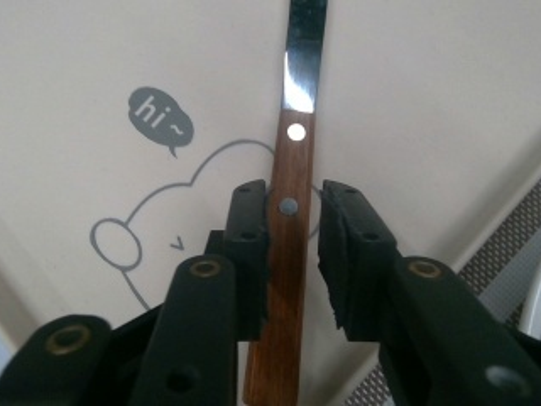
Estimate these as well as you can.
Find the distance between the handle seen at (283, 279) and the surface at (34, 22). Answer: approx 0.156 m
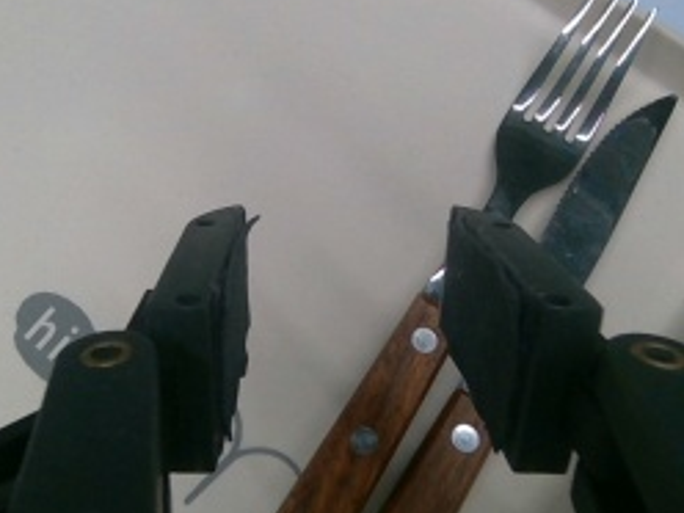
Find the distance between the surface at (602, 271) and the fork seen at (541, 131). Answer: approx 0.043 m
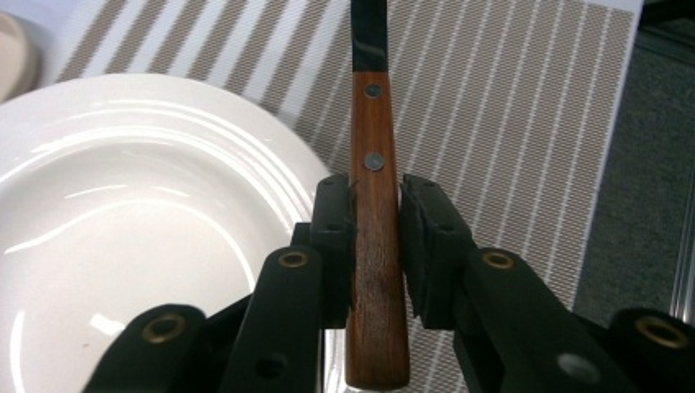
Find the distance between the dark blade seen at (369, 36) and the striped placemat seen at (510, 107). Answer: approx 0.092 m
